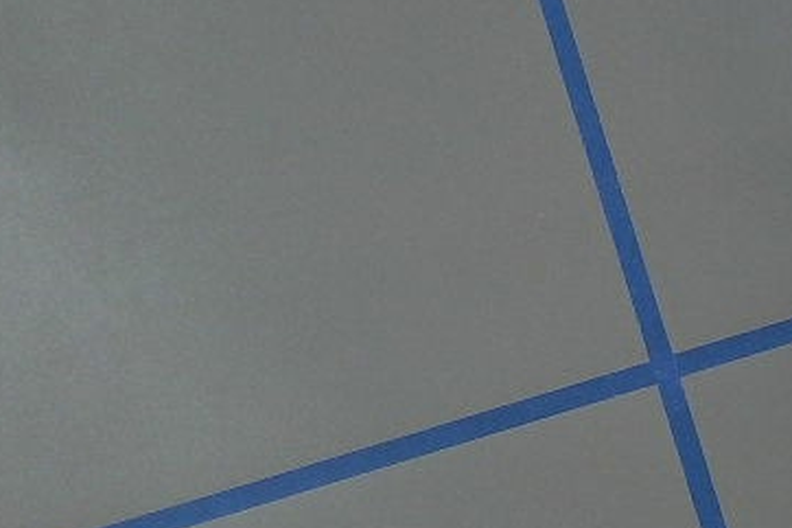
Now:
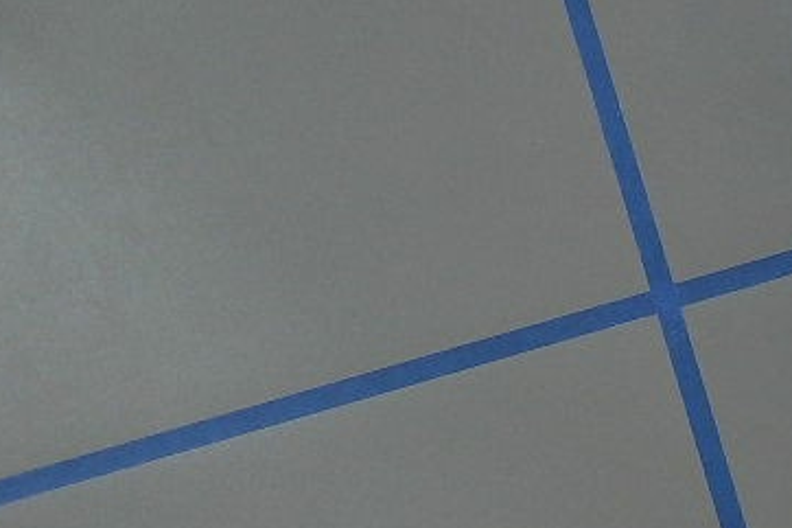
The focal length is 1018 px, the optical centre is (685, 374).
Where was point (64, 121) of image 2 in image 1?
[74, 199]
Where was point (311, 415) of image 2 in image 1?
[319, 487]
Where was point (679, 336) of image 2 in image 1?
[679, 406]
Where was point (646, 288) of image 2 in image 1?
[645, 358]
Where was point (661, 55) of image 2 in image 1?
[659, 129]
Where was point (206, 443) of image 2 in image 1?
[216, 516]
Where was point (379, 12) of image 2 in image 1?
[382, 88]
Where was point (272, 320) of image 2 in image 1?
[280, 394]
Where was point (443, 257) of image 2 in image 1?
[446, 330]
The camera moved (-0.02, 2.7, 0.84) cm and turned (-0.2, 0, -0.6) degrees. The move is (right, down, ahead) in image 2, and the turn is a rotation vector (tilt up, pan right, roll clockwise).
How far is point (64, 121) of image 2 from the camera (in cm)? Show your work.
Match in image 1: (74, 199)
Lens distortion: small
With the camera's turn undone = (74, 199) rotated by (0.2, 0, 0.6) degrees = (76, 189)
Disparity in y = 189 − 121 = 68 px
Pixels from centre = 189 − 374 = -185 px
Depth = (focal length × move down − pixels from centre × move ahead) / disparity = (1018 × 2.7 − (-185) × 0.84) / 68 = (2748.6 − (-155.4)) / 68 = 2904 / 68 = 42.7 cm
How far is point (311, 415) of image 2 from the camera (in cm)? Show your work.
Match in image 1: (319, 487)
Lens distortion: small
With the camera's turn undone = (319, 487) rotated by (0.2, 0, 0.6) degrees = (318, 480)
Disparity in y = 480 − 415 = 65 px
Pixels from centre = 480 − 374 = 106 px
Depth = (focal length × move down − pixels from centre × move ahead) / disparity = (1018 × 2.7 − 106 × 0.84) / 65 = (2748.6 − 89.04) / 65 = 2659.56 / 65 = 40.9 cm
